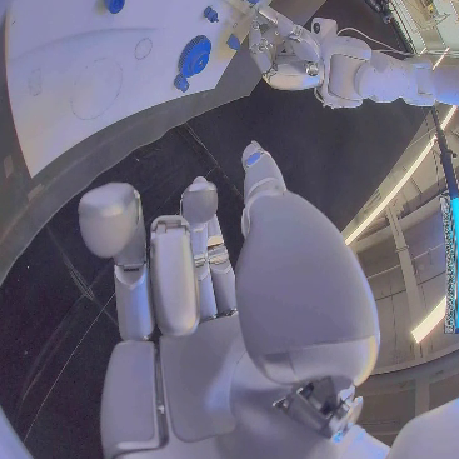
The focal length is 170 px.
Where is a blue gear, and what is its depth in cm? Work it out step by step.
Position in the image: (195, 55)
Edges: (184, 77), (205, 36)
Size in the image = √((205 - 184)² + (77 - 36)²) = 46 px
Real size ≈ 5.9 cm
Distance from the camera = focal length × real size / size in the image = 170 × 5.9 / 46 = 21.8 cm
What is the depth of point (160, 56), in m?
0.16
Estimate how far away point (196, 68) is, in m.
0.22
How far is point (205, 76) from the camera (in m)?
0.30
